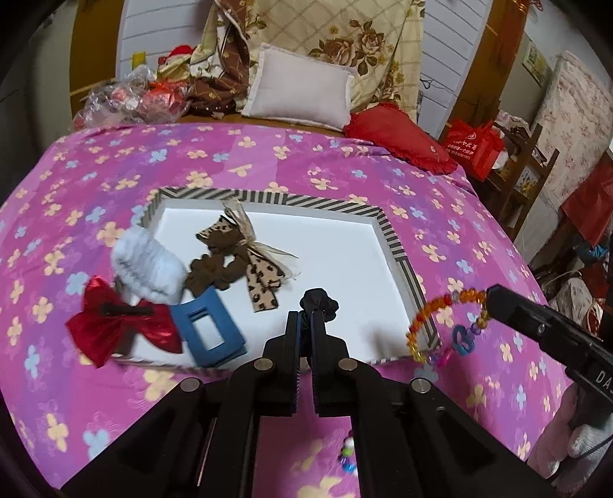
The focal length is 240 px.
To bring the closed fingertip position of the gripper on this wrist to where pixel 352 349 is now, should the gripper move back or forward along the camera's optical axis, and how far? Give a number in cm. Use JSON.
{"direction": "forward", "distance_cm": 9.6}

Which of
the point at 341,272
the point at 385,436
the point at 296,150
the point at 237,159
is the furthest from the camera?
the point at 296,150

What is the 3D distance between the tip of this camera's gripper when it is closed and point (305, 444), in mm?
128

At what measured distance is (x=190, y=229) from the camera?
27.7 centimetres

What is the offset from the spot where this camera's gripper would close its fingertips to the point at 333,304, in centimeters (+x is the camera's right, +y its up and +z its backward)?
(1.8, 0.3, -2.9)

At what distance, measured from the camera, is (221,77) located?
2.013 feet

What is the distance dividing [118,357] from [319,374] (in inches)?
6.76

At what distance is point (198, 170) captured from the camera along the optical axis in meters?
0.37

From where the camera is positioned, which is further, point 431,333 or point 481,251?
point 481,251

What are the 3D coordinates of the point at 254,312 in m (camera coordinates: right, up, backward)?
(-0.053, -0.055, -0.229)

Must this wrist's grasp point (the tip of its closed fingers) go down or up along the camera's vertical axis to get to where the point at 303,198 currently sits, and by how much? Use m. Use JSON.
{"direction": "up", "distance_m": 0.116}

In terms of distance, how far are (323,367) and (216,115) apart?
2.777 ft

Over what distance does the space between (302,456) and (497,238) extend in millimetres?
688

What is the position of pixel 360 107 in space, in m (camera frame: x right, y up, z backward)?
(0.232, 0.651, -0.852)

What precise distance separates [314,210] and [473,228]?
0.44 metres

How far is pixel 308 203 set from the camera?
326 mm

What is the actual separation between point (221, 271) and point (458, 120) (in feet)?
4.85

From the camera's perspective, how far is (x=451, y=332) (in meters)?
0.27

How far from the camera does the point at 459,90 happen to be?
2.817 feet

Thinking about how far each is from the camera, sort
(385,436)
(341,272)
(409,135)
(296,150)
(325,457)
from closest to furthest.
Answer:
(385,436) → (325,457) → (341,272) → (296,150) → (409,135)

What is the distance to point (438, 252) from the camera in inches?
14.77

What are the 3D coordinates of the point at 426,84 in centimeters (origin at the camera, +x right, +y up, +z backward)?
(60.7, 88.0, -83.8)

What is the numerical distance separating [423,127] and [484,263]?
103.6 centimetres

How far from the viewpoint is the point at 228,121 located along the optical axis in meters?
0.66

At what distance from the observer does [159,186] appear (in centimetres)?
32.3

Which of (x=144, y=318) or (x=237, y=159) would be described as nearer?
(x=144, y=318)

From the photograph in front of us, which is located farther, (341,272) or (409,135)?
(409,135)
